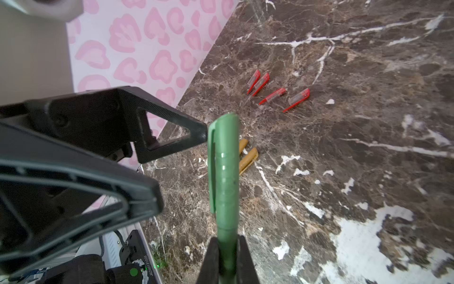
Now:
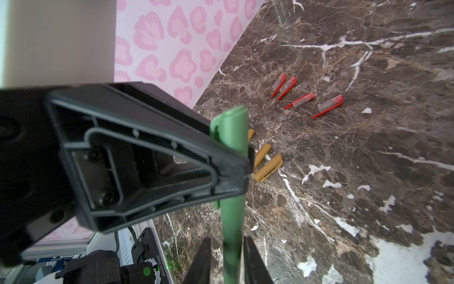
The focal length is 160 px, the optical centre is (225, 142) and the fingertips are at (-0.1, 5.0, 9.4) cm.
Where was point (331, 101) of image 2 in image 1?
[300, 95]
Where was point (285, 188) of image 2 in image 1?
[261, 179]
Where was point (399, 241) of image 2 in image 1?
[357, 218]
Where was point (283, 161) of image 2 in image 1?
[258, 154]
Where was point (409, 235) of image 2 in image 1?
[365, 212]
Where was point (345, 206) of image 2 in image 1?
[312, 191]
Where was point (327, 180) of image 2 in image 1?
[297, 168]
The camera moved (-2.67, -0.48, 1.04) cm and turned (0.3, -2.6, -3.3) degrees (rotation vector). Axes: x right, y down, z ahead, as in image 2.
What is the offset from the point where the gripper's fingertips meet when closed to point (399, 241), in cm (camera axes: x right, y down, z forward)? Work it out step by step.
Match in image 1: (357, 218)
Lens distortion: small
With the camera's turn undone = (357, 218) rotated by (-0.3, 2.6, 3.3) degrees = (365, 230)
Parallax in x = 365 - 399 = -34 px
Pixels from centre = 365 - 225 = 140 px
Depth = (focal length × move right - pixels from centre × move ahead) / parallax = (160 × (-2.67) - 140 × 1.04) / (-34) = (-427.2 - 145.6) / (-34) = -572.8 / (-34) = 16.8 cm
Right of the camera ≈ 18.4 cm
Down from the camera ≈ 9.7 cm
Offset = (right, down, depth) - fingertips = (18.4, 9.7, 16.8) - (-0.1, 5.0, 9.4) = (18.5, 4.7, 7.4) cm
Between the fingers? no
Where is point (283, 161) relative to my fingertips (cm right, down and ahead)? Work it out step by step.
Match in image 1: (258, 154)
Lens distortion: small
With the camera's turn undone = (258, 154) rotated by (-0.3, 2.6, 3.3) degrees = (265, 157)
Parallax in x = 265 - 283 = -18 px
Pixels from centre = 265 - 225 = 40 px
Depth = (focal length × move right - pixels from centre × move ahead) / parallax = (160 × (-2.67) - 40 × 1.04) / (-18) = (-427.2 - 41.6) / (-18) = -468.8 / (-18) = 26.0 cm
Right of the camera = (x - centre x) × depth / focal length = (283 - 225) × 26.0 / 160 = 9.4 cm
Down from the camera = (y - centre y) × depth / focal length = (161 - 142) × 26.0 / 160 = 3.1 cm
Offset = (right, down, depth) - fingertips = (9.4, 3.1, 26.0) - (-0.1, 5.0, 9.4) = (9.5, -1.9, 16.6) cm
Between the fingers? no
